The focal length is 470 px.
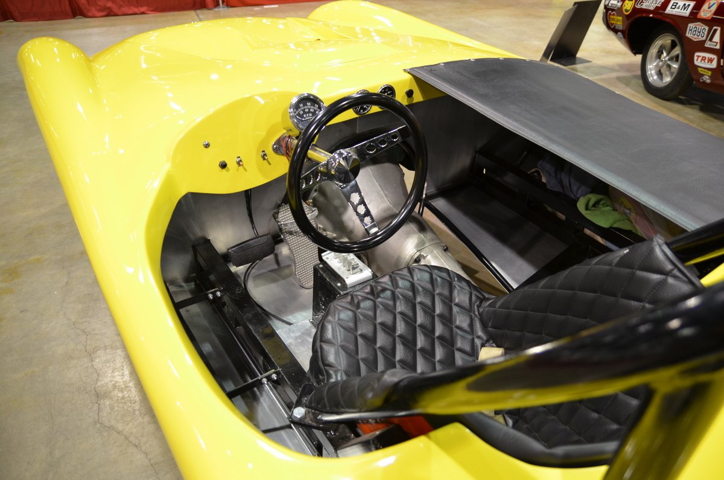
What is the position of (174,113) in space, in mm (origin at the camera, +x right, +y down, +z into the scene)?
(-659, -444, 1645)

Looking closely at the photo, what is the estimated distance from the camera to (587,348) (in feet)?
1.44

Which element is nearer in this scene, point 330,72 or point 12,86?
point 330,72

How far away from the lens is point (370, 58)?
2121mm

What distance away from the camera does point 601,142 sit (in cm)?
143

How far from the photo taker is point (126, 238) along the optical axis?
4.25 feet

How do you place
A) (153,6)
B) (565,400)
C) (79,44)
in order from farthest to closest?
(153,6) → (79,44) → (565,400)

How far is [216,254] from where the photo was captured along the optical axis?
1879 mm

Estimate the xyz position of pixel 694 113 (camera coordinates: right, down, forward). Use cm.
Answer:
(306, -116, 431)

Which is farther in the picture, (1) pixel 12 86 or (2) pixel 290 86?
(1) pixel 12 86

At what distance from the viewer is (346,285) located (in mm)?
1684

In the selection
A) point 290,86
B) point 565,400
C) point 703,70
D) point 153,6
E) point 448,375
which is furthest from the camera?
point 153,6

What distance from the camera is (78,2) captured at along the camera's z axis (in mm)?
6051

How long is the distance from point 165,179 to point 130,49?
0.92 meters

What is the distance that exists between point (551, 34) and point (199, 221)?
6.10 m

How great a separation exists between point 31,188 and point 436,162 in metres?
2.59

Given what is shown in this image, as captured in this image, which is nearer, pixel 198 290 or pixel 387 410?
pixel 387 410

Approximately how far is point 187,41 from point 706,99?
4942 millimetres

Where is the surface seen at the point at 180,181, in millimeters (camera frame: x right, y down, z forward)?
(-607, -196, 1571)

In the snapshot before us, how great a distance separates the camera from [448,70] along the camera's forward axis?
1966 millimetres

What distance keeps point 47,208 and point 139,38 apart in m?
1.40

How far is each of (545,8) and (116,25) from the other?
644 cm

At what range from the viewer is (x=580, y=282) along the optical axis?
1114 millimetres
